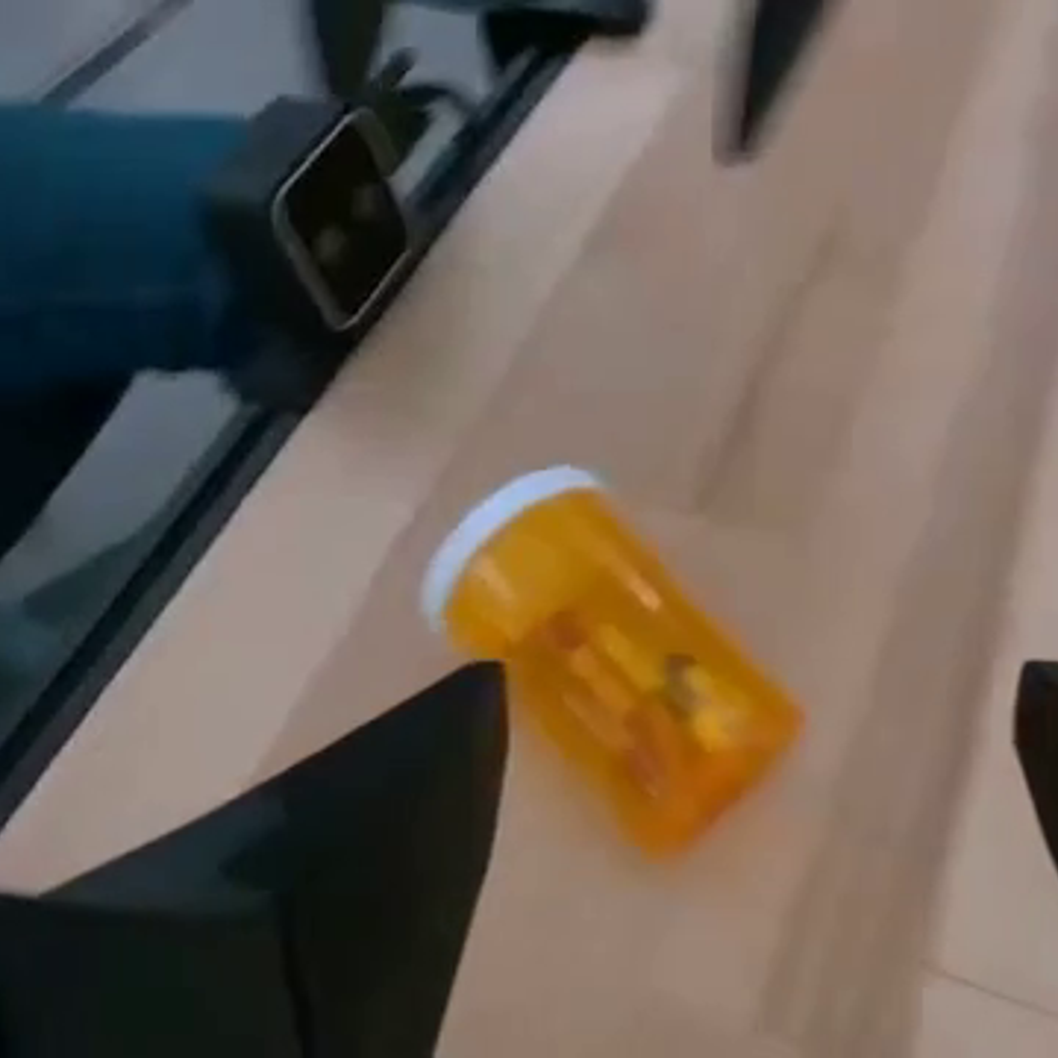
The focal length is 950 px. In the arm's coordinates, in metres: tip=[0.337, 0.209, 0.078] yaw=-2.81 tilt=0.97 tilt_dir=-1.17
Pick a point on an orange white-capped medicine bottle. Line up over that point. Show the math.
Orange white-capped medicine bottle: at (556, 601)
Where the gripper would land: (769, 890)
Error right in the picture ≈ -0.037 m
Error up in the picture ≈ 0.044 m
Picture right, in the arm's axes = (cos(yaw), sin(yaw)) = (cos(-2.81), sin(-2.81)) = (-0.946, -0.326)
Picture up, in the arm's axes = (-sin(yaw), cos(yaw)) = (0.326, -0.946)
Move = error right × picture right + error up × picture up = -0.037 × (-0.946, -0.326) + 0.044 × (0.326, -0.946) = (0.049, -0.030) m
New position = tip + move = (0.337, 0.209) + (0.049, -0.030) = (0.386, 0.179) m
Length of the move = √(0.049² + (-0.030)²) = 0.057 m
Lined up already (within 0.02 m)? 0.057 ≥ 0.02, so no
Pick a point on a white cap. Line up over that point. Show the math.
White cap: at (536, 486)
Where the gripper would land: (769, 890)
Error right in the picture ≈ -0.040 m
Error up in the picture ≈ 0.065 m
Picture right, in the arm's axes = (cos(yaw), sin(yaw)) = (cos(-2.81), sin(-2.81)) = (-0.946, -0.326)
Picture up, in the arm's axes = (-sin(yaw), cos(yaw)) = (0.326, -0.946)
Move = error right × picture right + error up × picture up = -0.040 × (-0.946, -0.326) + 0.065 × (0.326, -0.946) = (0.059, -0.048) m
New position = tip + move = (0.337, 0.209) + (0.059, -0.048) = (0.396, 0.161) m
Length of the move = √(0.059² + (-0.048)²) = 0.076 m
Lined up already (within 0.02 m)? 0.076 ≥ 0.02, so no
